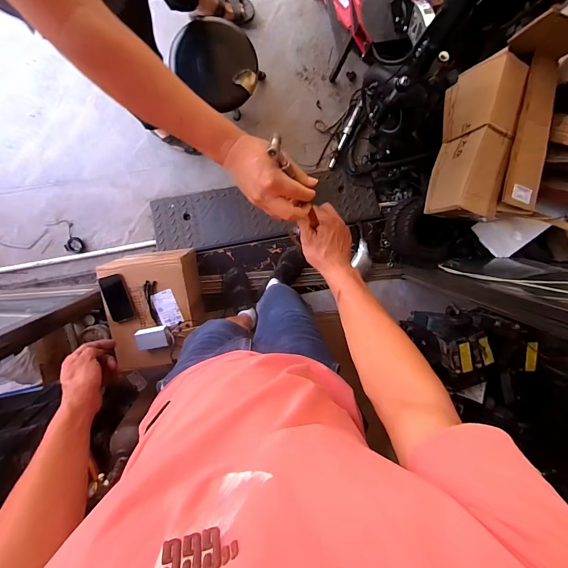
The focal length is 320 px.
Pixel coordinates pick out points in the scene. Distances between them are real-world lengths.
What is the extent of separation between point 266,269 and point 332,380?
3.061 ft

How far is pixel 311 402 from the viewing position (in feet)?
1.364

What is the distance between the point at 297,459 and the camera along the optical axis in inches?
10.33

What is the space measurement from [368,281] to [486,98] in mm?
785

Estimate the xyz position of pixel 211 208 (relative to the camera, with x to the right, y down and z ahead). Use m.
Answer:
(-0.317, -0.340, 1.410)

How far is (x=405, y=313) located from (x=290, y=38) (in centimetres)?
132.0

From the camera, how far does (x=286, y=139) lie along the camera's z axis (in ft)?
4.548

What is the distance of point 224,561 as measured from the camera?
201mm

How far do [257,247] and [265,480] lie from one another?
3.944 ft

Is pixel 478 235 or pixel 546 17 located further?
pixel 478 235

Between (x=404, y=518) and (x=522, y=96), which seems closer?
(x=404, y=518)

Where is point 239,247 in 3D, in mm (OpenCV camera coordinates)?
(-191, -163, 1404)

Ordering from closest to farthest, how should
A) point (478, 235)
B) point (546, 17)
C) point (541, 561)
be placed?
point (541, 561)
point (546, 17)
point (478, 235)

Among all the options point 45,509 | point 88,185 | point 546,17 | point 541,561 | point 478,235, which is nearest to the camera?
point 541,561

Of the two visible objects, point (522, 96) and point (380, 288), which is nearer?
point (522, 96)

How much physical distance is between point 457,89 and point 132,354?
1521mm

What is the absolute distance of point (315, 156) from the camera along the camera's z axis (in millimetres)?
1422

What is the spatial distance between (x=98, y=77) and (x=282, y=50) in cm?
121.2

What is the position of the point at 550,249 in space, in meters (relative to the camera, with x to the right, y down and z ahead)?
(1.090, -0.145, 1.306)

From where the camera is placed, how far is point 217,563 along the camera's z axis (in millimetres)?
201

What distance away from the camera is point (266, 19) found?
1280 millimetres

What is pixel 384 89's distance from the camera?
96.7 cm

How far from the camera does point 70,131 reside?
1.353 m
